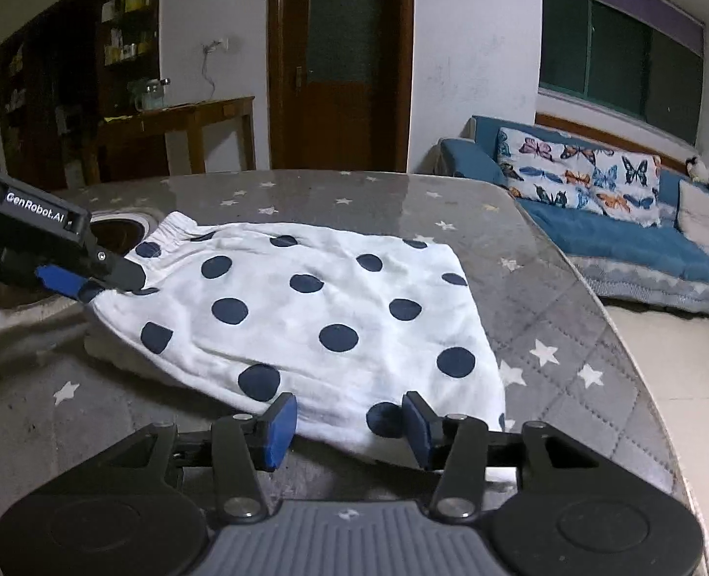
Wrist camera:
1. Tell me the distance from the camera to the spot at (36, 342). [cm] Just the number.
21.2
2. Tell me the distance from the camera to the spot at (60, 356). [cm] Just the number.
20.1
3. Tell me the distance from the camera to the spot at (381, 166). [cm] Just the number.
237.2
